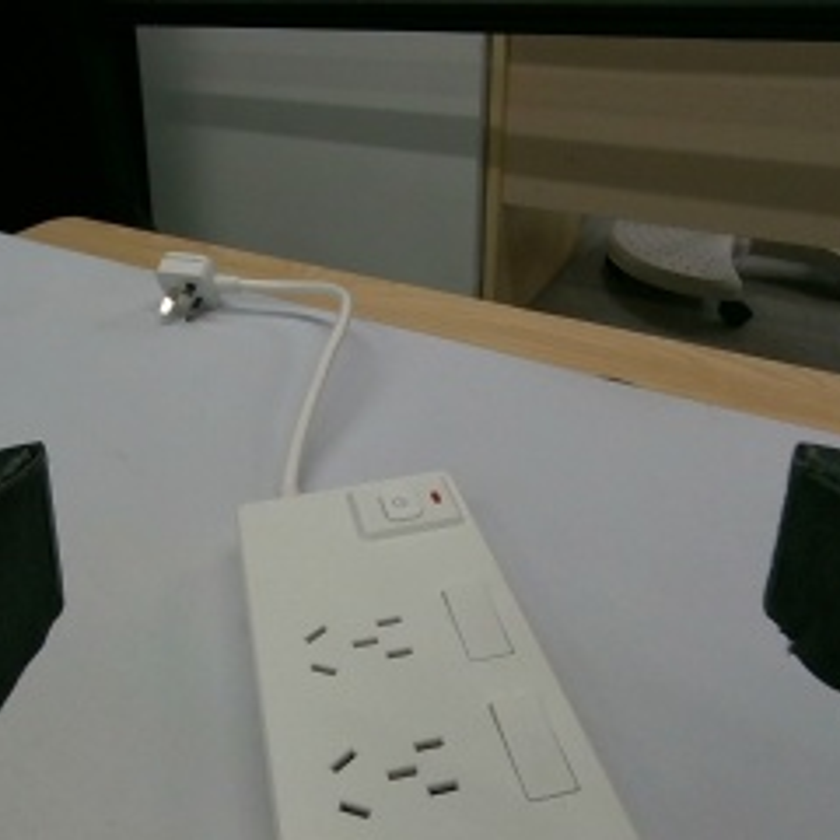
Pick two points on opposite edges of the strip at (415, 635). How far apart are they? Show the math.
True span ≈ 8.6 cm
Edges: (263, 715), (508, 587)
Span in the image = √((508 - 263)² + (715 - 587)²) = 276 px
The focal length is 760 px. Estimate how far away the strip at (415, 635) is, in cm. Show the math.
Depth = focal length · true span / span in the image = 760 · 8.6 / 276 = 23.7 cm
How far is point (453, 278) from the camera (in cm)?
155.1
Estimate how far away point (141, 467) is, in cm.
35.2
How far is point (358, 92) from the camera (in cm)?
145.8
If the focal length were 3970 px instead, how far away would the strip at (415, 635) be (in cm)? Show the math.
Depth = focal length · true span / span in the image = 3970 · 8.6 / 276 = 123.7 cm
